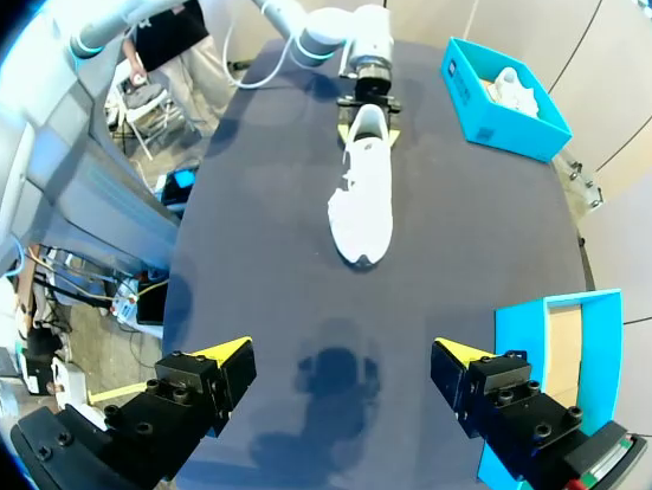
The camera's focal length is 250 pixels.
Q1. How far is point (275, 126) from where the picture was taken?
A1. roughly 55.1cm

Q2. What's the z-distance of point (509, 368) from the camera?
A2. roughly 5.9cm

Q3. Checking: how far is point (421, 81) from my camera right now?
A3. roughly 59.8cm

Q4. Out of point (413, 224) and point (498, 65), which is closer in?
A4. point (413, 224)

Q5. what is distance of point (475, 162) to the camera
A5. roughly 48.7cm

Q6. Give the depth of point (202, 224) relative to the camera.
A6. roughly 47.5cm

